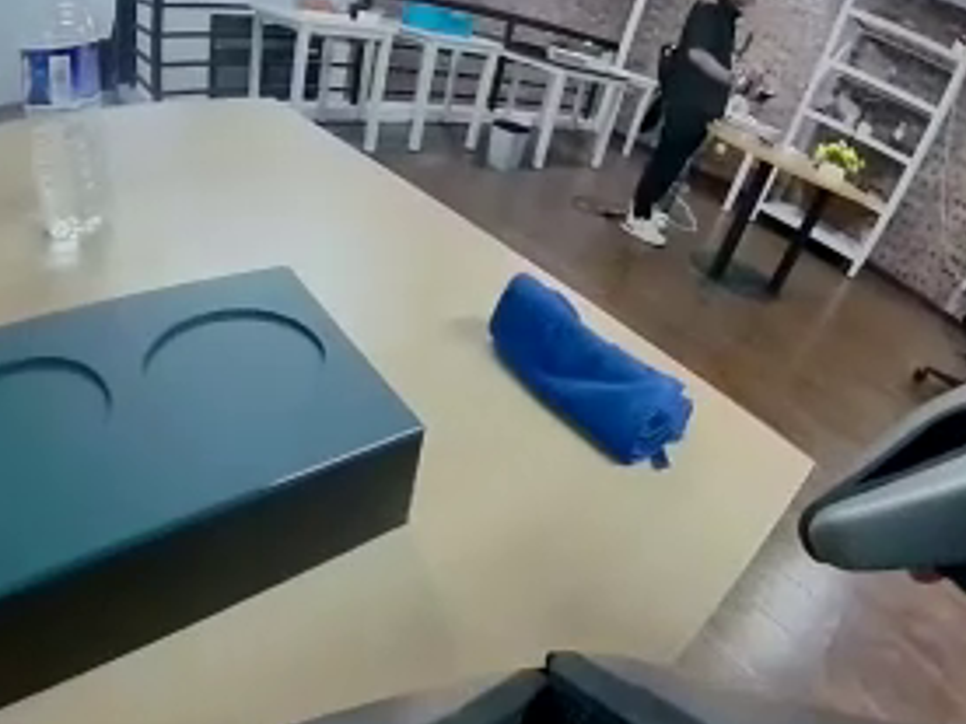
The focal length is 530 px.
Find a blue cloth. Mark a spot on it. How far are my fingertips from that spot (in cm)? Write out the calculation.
Where the fingertips would meet: pixel (575, 637), depth ~ 11.0 cm
Blue cloth: pixel (631, 407), depth ~ 33.0 cm
Forward = object depth - fingertip depth = 33.0 - 11.0 = 22.0 cm
Right of the fingertips ~ 5.0 cm
Down from the fingertips ~ -4.6 cm
Straight-line distance = sqrt(forward**2 + right**2 + down**2) = sqrt(22.0**2 + 5.0**2 + (-4.6)**2) = 23.0 cm
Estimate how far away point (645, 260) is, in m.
2.765
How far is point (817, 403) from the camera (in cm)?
211.1
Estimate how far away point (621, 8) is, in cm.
446.5
